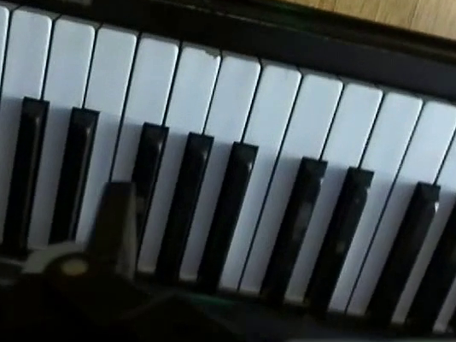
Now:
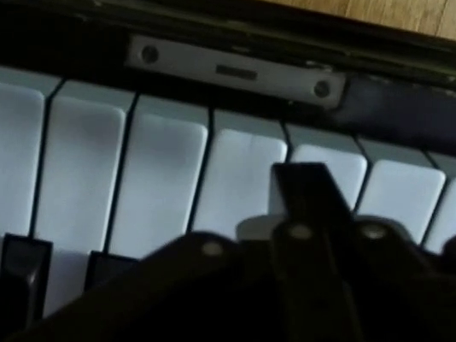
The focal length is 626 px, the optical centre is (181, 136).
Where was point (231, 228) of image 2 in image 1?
[27, 69]
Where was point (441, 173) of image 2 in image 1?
[134, 36]
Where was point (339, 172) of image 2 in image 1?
[79, 33]
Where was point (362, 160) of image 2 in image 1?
[92, 29]
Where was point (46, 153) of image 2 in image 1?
out of view
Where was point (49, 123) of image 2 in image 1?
out of view
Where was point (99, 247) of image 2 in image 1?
out of view
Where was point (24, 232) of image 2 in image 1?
out of view
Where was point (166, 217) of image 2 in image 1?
out of view
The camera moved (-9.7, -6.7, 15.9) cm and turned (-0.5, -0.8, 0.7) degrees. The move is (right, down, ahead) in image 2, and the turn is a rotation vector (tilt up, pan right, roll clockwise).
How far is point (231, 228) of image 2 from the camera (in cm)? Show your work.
Match in image 1: (27, 69)
Lens distortion: small
Without the rotation = (27, 69) rotated by (0.5, 0.8, -0.7) degrees = (35, 66)
Parallax in x = 35 − 231 = -196 px
Pixels from centre = 35 − 181 = -146 px
Depth = (focal length × move right − pixels from centre × move ahead) / parallax = (626 × (-9.7) − (-146) × 15.9) / (-196) = (-6072.2 − (-2321.4)) / (-196) = -3750.8 / (-196) = 19.1 cm
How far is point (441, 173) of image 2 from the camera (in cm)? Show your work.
Match in image 1: (134, 36)
Lens distortion: small
Without the rotation = (134, 36) rotated by (0.5, 0.8, -0.7) degrees = (141, 31)
Parallax in x = 141 − 441 = -300 px
Pixels from centre = 141 − 181 = -40 px
Depth = (focal length × move right − pixels from centre × move ahead) / parallax = (626 × (-9.7) − (-40) × 15.9) / (-300) = (-6072.2 − (-636)) / (-300) = -5436.2 / (-300) = 18.1 cm
